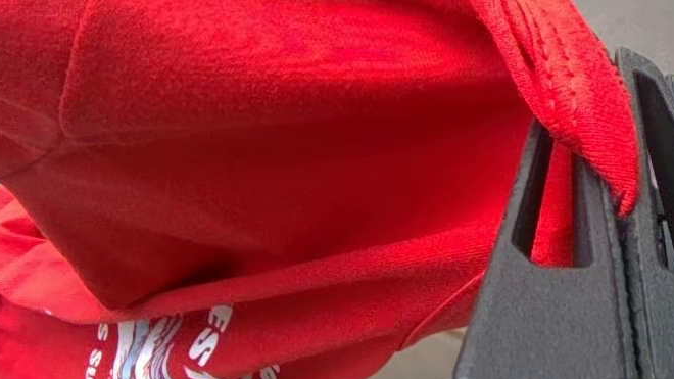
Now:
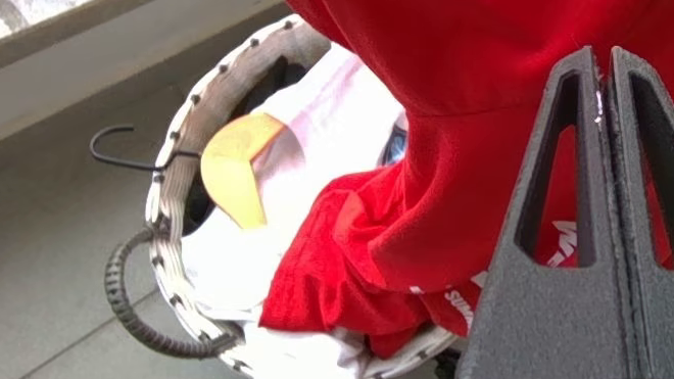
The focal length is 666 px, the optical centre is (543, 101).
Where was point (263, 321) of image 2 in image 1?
out of view
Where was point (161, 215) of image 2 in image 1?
out of view
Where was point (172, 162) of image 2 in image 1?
out of view
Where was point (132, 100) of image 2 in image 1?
out of view
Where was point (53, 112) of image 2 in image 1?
out of view
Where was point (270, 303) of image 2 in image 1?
out of view
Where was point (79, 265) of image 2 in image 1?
out of view
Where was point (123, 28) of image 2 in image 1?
out of view
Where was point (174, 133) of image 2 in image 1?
out of view
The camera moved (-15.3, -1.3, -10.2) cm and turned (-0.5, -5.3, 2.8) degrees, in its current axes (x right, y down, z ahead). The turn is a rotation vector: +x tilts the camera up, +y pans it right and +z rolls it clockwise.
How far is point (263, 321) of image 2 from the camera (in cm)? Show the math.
Match in image 1: out of view, so can't triangulate
Estimated depth: about 55.8 cm
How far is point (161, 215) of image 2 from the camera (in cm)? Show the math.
Match in image 1: out of view, so can't triangulate
Estimated depth: about 59.6 cm
